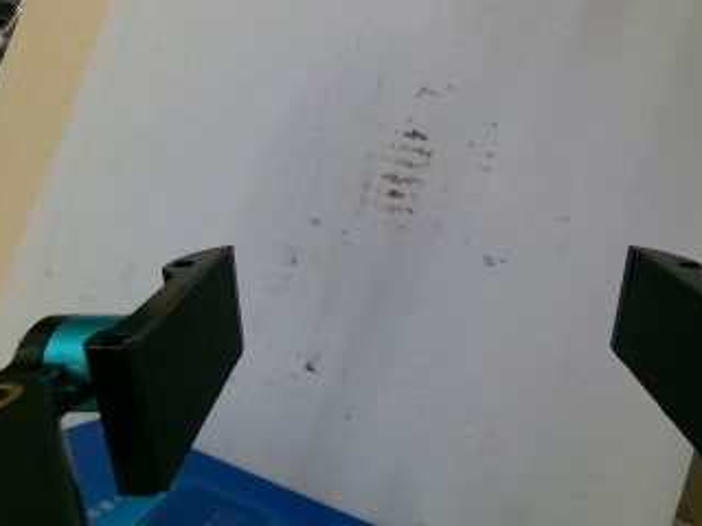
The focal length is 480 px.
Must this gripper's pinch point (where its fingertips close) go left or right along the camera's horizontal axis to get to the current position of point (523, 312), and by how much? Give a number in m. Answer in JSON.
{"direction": "right", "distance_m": 0.099}

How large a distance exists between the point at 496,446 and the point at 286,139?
26.2 centimetres

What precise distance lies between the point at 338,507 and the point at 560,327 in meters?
0.194

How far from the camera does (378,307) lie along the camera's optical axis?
333mm

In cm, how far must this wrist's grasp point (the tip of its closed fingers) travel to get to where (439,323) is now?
21.9

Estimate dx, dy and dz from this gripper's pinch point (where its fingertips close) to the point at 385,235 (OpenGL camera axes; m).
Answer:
(0.006, 0.027, -0.224)

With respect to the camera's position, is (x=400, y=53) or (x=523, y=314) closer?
(x=523, y=314)

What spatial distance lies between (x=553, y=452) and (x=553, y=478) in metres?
0.017

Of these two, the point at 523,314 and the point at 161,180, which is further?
the point at 161,180

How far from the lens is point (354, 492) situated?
1.068ft

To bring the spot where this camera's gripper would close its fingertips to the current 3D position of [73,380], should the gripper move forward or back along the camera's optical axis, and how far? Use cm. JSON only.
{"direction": "back", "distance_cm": 3.7}

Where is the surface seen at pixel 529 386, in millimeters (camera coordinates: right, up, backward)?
(120, -83, -311)

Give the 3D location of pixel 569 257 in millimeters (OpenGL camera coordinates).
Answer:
(149, 4, -314)

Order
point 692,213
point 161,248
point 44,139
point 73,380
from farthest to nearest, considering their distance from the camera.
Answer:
point 44,139, point 161,248, point 692,213, point 73,380

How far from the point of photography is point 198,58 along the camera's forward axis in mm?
371

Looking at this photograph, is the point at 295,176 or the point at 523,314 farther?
the point at 295,176

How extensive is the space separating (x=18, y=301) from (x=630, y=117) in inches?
18.39

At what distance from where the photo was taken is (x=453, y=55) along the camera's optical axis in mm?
339

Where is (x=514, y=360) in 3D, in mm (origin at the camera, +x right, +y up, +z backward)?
(111, -66, -314)

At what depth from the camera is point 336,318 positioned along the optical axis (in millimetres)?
337

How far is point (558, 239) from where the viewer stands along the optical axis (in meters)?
0.316

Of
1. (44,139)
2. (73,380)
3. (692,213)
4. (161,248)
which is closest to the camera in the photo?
(73,380)

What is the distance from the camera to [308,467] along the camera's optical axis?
332mm

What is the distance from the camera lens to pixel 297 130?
35.3 centimetres

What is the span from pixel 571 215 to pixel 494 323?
9.1 cm

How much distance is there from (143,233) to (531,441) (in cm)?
31.4

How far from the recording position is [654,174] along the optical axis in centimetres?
30.8
